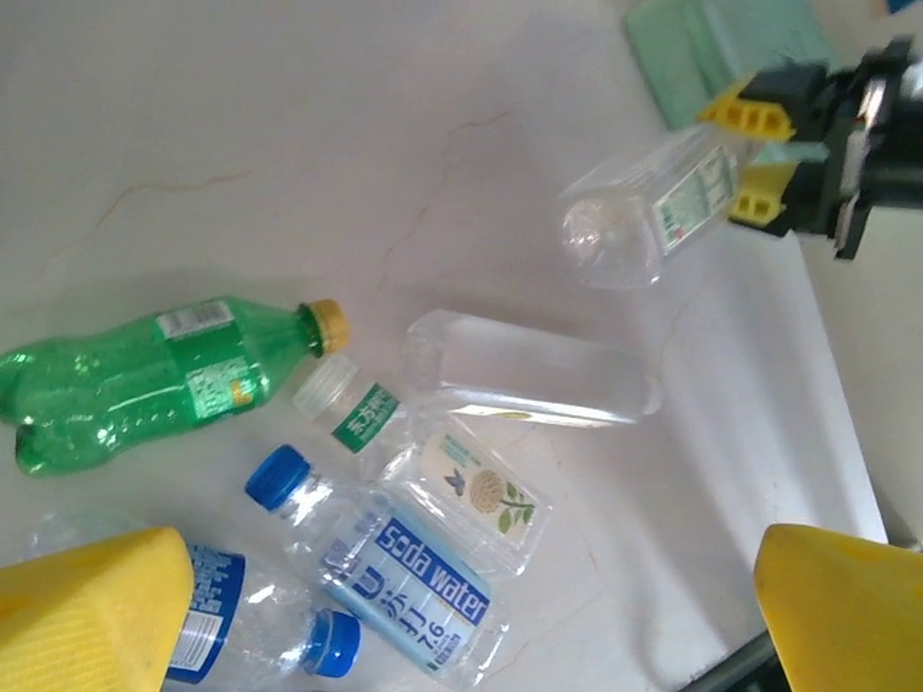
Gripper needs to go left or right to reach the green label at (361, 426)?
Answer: Left.
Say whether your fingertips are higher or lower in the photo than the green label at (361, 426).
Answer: Lower.
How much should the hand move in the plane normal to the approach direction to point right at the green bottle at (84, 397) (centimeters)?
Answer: Left: 16.3 centimeters; down: 5.1 centimeters.
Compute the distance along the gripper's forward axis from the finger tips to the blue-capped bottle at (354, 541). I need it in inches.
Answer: 5.6 inches.
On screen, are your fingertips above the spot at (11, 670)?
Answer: Yes.
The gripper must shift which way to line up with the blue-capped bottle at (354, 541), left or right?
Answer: Left.
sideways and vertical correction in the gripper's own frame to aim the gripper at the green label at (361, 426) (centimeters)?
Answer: Left: 5.9 centimeters; down: 10.4 centimeters.
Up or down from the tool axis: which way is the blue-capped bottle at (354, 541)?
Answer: Down.
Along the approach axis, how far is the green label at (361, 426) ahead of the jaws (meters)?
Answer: 0.194 meters.
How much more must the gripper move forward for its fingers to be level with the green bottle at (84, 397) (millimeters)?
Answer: 134 millimeters.
